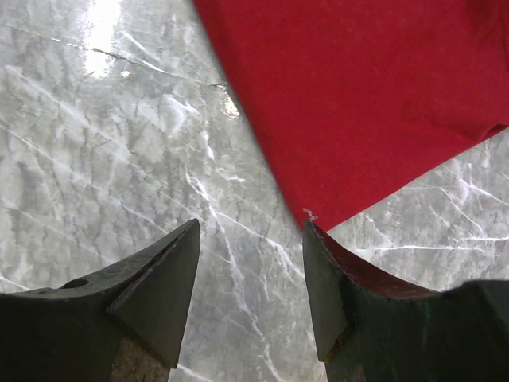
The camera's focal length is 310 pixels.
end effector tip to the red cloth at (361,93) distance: 0.118 m
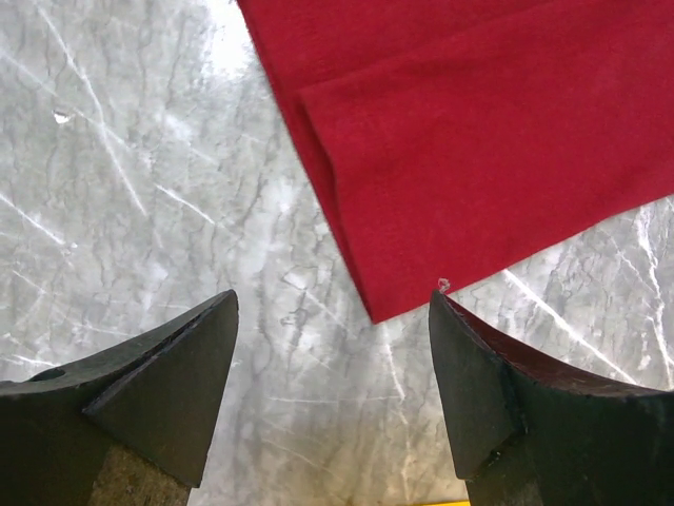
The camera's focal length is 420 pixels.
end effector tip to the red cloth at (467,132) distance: 0.104 m
